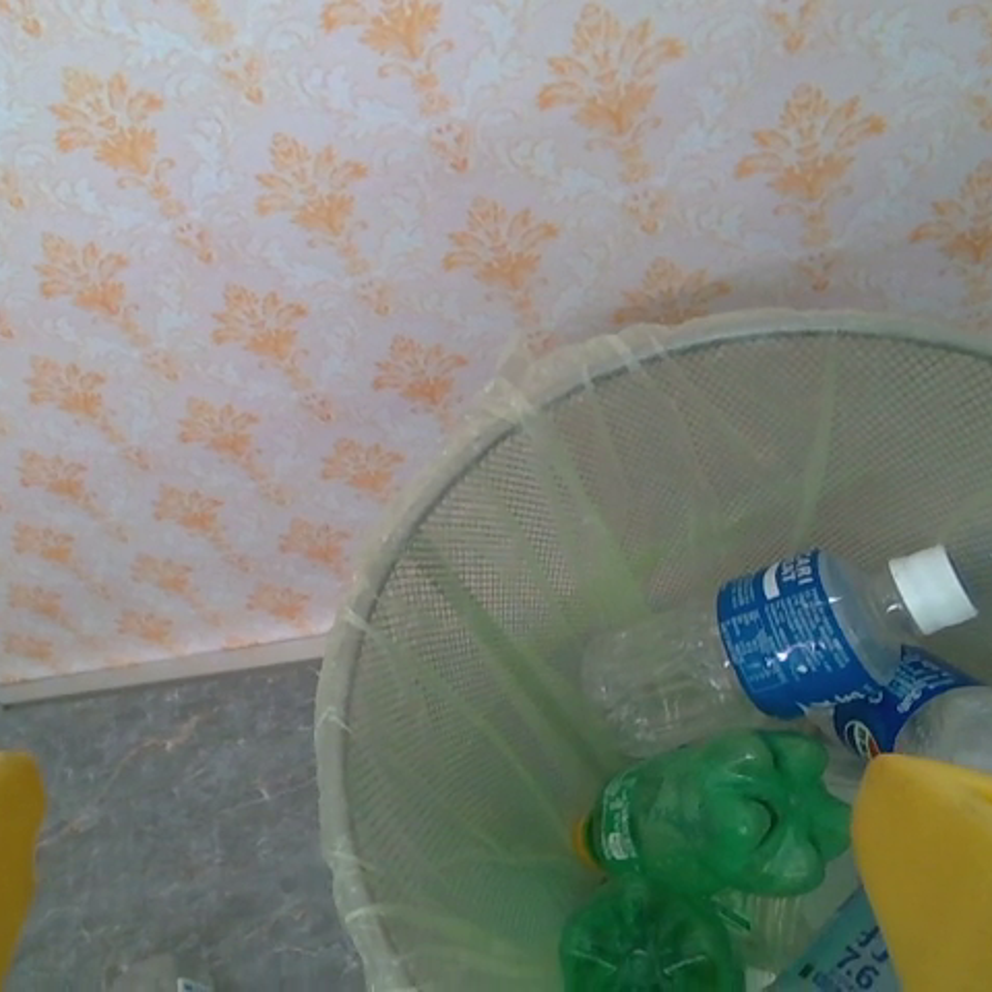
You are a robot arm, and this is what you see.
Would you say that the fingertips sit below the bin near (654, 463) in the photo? Yes.
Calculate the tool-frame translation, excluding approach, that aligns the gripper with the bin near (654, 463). The sideways and vertical offset from the gripper's axis to the bin near (654, 463) is 86 mm right and 66 mm down.
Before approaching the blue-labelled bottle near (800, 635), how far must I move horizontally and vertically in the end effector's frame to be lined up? Move the gripper 140 mm right and 121 mm down.
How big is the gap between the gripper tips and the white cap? It's 287 mm.
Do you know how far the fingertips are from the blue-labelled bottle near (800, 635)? Around 269 mm to the blue-labelled bottle near (800, 635).
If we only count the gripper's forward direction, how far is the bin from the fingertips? Close to 241 mm.
